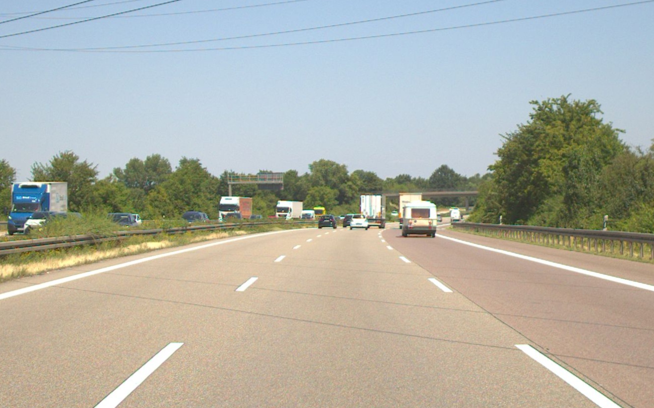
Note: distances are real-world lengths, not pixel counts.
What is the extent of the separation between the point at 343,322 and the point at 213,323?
5.66 ft

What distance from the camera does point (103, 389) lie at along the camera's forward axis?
14.2 meters

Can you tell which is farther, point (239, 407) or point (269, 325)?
point (269, 325)

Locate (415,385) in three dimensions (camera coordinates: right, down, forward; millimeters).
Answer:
(751, 1545, 14542)

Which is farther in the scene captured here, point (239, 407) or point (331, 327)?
point (331, 327)

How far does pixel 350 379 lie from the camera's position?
15.1m

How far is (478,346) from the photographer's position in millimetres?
18838

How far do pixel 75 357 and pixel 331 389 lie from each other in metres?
3.88

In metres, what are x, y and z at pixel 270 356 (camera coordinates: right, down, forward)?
(-0.58, 1.55, 17.40)

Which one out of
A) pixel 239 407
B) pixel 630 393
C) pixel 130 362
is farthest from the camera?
pixel 130 362

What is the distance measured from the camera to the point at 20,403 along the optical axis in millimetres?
13168

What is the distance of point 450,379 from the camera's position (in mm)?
15094

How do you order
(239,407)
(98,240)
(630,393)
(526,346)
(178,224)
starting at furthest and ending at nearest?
(178,224) → (98,240) → (526,346) → (630,393) → (239,407)

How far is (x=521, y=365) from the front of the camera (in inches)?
643

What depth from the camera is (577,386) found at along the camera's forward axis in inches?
570

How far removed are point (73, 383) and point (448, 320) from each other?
29.9 ft

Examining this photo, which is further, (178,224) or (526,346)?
(178,224)

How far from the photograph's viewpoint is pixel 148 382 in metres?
14.8

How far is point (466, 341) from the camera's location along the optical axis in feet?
63.9

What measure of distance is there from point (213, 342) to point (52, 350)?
6.24 feet

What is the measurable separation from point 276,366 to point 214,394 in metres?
2.36

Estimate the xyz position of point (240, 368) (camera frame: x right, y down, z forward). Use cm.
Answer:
(-82, 155, 1613)

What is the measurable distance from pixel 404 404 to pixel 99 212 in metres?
42.9
